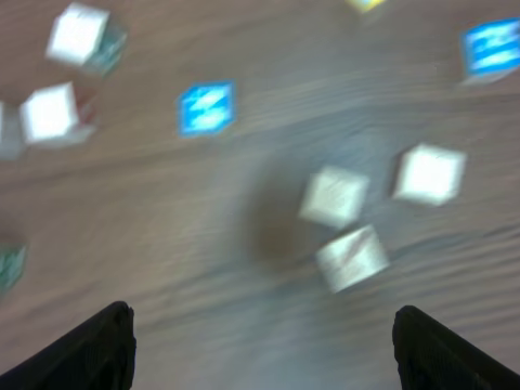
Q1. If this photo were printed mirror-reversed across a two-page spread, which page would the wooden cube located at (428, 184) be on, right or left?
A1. left

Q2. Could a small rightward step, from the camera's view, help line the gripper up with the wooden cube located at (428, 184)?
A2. yes

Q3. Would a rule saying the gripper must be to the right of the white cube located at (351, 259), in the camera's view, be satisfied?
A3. no

